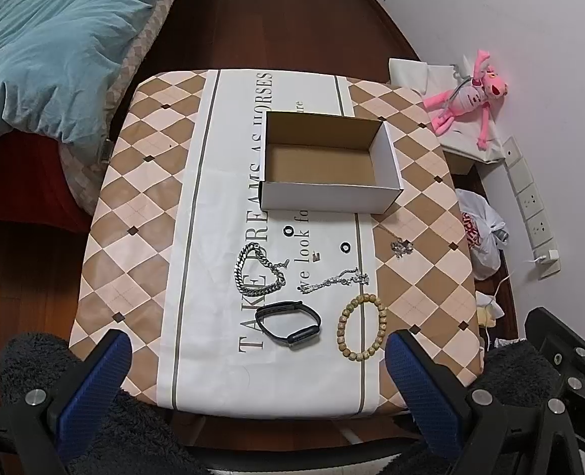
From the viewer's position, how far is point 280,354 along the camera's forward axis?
34.7 centimetres

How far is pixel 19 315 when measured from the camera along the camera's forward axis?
671 millimetres

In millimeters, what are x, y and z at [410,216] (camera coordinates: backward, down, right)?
(-442, -31, 179)

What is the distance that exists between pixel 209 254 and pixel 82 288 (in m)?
0.183

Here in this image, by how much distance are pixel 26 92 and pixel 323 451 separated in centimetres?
69.9

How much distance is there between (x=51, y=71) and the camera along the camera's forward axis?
33.2 centimetres

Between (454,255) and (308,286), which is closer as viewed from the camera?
(308,286)

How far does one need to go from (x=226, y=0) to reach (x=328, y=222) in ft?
5.929

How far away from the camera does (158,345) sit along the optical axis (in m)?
0.330

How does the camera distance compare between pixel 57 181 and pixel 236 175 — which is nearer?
pixel 236 175

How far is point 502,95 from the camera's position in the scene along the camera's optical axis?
75.4 centimetres

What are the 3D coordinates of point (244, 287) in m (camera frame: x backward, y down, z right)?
(-0.370, 0.061, -0.058)

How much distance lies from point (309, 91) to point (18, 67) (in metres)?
0.524

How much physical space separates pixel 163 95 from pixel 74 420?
0.556m

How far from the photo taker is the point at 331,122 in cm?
42.0

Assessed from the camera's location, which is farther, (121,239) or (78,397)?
(121,239)

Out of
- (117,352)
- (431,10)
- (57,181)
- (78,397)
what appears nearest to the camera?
(78,397)

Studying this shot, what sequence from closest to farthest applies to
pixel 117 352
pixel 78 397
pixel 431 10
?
pixel 78 397 → pixel 117 352 → pixel 431 10

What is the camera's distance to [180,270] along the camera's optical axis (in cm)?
37.0

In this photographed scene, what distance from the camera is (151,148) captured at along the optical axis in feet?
1.426

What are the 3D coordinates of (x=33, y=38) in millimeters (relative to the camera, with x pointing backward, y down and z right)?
(-315, -366, -447)

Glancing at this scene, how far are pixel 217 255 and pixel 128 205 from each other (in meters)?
0.155

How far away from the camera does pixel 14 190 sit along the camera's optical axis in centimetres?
48.4
